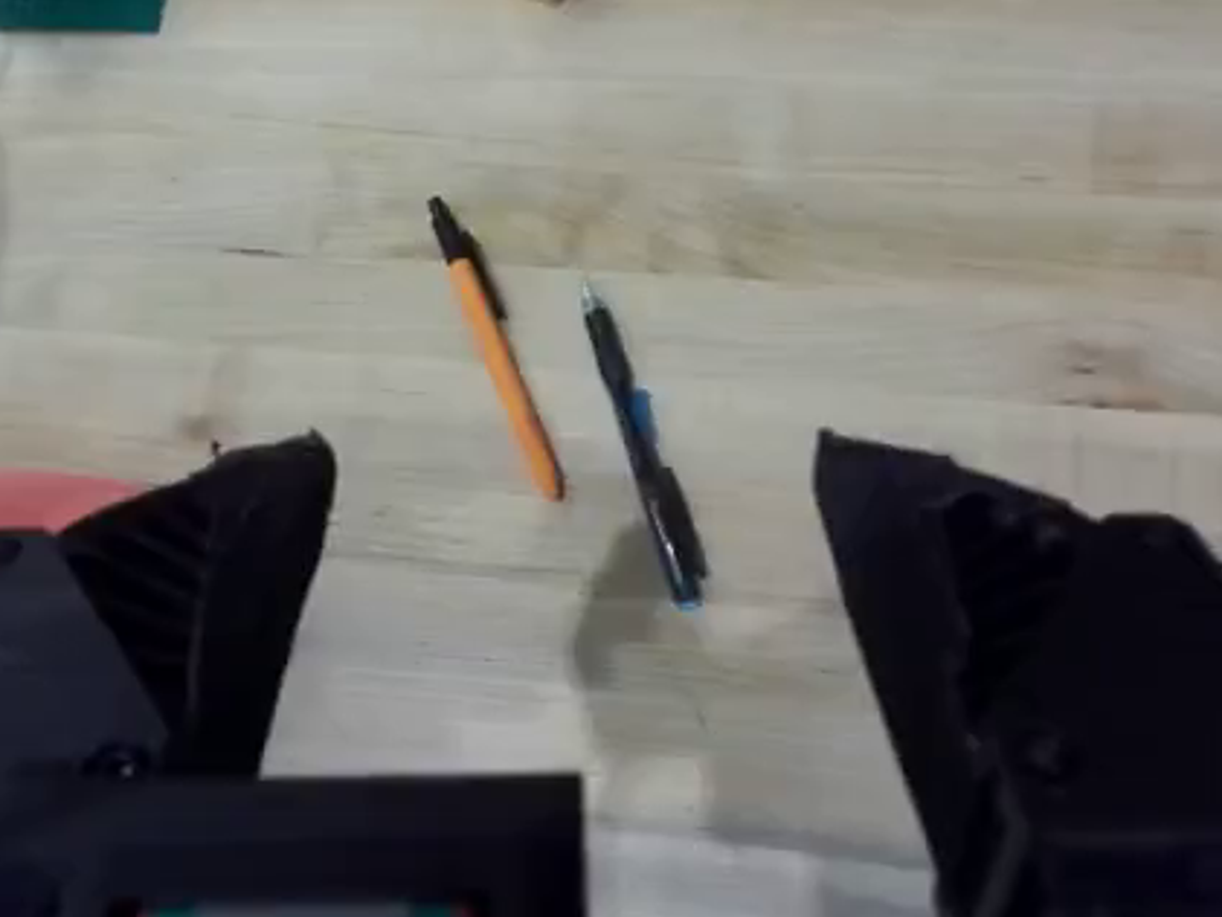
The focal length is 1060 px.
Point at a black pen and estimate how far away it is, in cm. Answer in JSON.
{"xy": [660, 494], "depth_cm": 43.0}
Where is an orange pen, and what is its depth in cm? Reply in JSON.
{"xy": [474, 285], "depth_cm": 46.1}
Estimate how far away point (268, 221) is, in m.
0.494
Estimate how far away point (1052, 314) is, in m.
0.430
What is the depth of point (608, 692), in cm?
42.2
